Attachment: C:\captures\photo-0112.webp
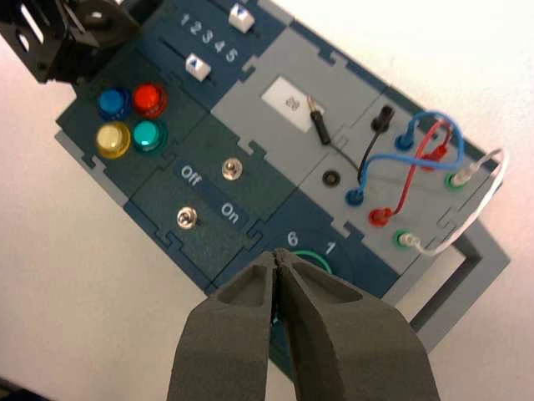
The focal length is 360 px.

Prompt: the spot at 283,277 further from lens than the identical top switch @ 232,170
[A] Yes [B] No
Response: [B]

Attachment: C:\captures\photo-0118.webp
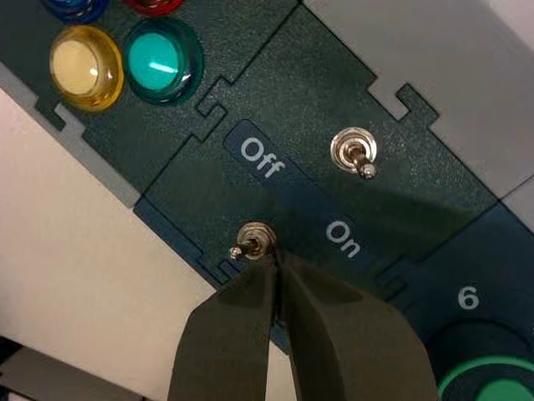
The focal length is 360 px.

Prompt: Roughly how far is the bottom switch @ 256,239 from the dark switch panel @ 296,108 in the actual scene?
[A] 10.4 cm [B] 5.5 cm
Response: [B]

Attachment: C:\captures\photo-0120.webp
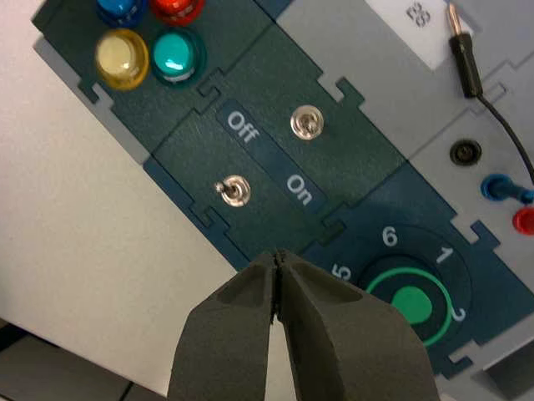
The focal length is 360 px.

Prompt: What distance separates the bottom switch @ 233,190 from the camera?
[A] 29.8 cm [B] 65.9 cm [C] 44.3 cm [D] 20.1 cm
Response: [D]

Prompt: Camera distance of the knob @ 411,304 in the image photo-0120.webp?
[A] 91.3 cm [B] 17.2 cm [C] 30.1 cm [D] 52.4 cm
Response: [B]

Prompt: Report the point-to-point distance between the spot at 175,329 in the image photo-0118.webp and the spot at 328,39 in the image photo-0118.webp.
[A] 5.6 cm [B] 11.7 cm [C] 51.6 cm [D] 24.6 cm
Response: [D]

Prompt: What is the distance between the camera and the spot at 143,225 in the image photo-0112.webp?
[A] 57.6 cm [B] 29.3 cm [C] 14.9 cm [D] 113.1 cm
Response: [B]

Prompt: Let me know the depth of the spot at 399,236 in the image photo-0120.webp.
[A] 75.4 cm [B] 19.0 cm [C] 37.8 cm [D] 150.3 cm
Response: [B]

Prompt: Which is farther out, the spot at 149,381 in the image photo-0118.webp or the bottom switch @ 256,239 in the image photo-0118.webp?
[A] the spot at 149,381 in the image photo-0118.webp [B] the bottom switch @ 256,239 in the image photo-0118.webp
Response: [A]

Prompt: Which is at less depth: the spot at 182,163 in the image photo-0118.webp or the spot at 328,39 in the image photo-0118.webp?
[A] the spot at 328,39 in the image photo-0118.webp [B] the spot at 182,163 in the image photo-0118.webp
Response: [A]

